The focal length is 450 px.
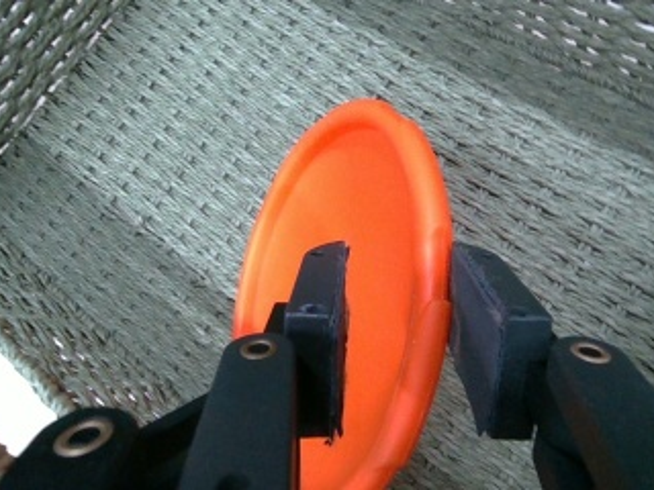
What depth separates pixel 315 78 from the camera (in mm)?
254

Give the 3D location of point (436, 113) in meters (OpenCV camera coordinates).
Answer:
(0.058, -0.069, 0.230)

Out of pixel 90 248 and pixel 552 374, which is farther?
pixel 90 248

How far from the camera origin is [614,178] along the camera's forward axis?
199mm

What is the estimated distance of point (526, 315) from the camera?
0.070 m

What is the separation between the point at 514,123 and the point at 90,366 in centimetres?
23.3

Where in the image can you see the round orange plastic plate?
(354, 241)

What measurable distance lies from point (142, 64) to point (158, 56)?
0.012 m

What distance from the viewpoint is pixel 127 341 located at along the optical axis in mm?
247

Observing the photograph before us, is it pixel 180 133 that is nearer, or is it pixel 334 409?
pixel 334 409

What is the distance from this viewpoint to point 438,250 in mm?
100

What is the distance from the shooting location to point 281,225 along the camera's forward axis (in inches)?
8.73

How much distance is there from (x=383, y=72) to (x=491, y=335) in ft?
0.668

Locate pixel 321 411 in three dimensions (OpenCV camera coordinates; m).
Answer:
(-0.001, 0.028, 0.075)

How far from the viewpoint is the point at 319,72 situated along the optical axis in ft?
0.835

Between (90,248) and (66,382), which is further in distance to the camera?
(90,248)

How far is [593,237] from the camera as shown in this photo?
0.195 m

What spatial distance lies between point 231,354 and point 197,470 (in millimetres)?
22
